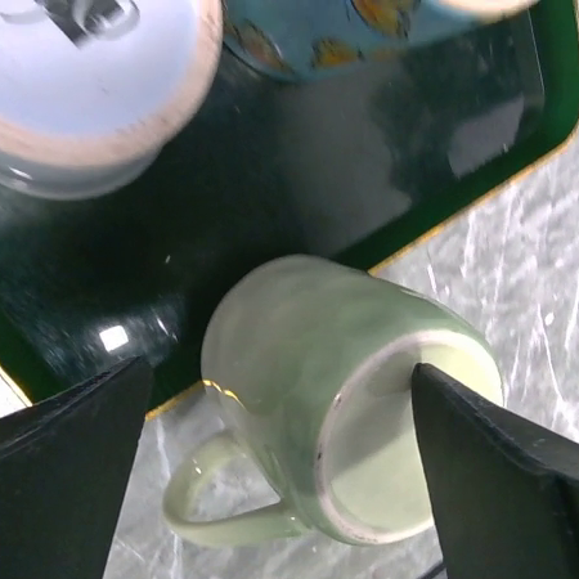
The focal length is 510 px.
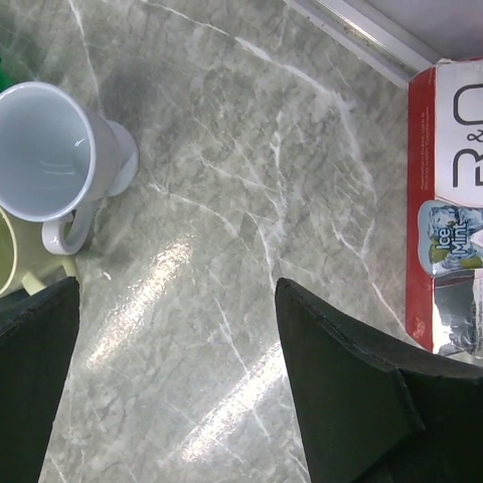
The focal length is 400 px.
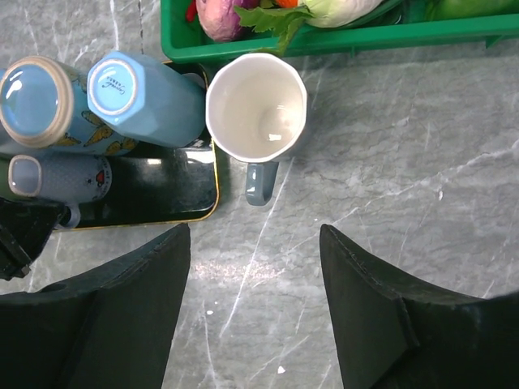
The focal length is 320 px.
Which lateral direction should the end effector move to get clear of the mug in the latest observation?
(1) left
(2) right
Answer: 2
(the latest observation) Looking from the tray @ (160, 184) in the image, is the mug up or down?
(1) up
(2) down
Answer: 1
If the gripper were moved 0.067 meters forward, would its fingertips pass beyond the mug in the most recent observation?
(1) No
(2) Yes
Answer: 1
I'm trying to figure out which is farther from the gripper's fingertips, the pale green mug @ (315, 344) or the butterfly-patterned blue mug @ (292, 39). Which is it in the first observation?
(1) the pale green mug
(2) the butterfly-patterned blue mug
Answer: 2
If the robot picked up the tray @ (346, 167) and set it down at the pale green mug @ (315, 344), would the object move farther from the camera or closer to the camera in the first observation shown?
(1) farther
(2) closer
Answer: 2
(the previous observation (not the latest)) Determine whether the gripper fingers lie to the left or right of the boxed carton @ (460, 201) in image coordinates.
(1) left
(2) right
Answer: 1
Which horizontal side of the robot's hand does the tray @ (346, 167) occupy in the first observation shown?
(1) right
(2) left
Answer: 1
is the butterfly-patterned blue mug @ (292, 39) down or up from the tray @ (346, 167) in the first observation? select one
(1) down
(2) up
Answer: 2
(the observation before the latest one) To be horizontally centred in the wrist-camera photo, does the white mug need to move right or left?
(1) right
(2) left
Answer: 1
